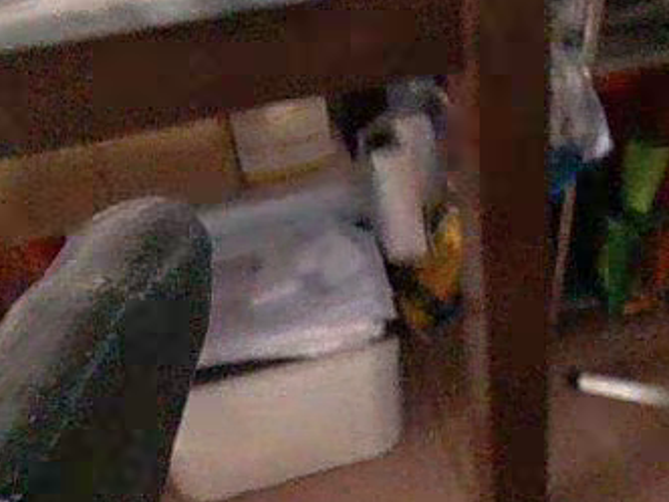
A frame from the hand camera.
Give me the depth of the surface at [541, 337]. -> 72.8 centimeters
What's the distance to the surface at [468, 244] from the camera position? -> 67.7 centimeters
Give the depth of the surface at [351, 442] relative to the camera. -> 105.9 centimeters
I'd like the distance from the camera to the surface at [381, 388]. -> 100.3 centimeters
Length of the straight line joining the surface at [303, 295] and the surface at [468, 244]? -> 32.4 centimeters
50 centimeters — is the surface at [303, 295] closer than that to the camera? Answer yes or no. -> no
